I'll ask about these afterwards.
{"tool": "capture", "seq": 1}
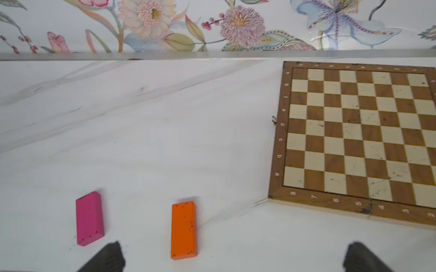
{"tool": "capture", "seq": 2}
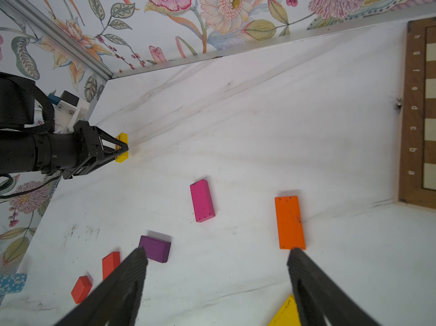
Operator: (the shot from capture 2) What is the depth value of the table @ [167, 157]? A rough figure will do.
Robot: 386 mm
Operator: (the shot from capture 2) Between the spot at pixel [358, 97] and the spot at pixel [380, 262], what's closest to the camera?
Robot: The spot at pixel [380, 262]
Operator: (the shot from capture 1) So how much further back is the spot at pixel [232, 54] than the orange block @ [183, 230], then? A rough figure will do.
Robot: 210 mm
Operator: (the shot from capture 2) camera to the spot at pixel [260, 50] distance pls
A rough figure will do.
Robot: 374 mm
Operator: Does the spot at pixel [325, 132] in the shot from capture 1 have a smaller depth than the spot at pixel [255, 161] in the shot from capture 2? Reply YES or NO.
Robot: NO
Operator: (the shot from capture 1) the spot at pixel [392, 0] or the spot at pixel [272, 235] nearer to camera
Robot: The spot at pixel [272, 235]
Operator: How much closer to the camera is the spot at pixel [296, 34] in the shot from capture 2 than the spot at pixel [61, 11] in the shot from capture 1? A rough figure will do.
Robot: 171 mm
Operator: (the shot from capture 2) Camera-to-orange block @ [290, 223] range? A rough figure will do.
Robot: 236 mm
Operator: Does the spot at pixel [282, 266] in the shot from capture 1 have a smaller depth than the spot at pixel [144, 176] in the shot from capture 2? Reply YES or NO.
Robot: YES
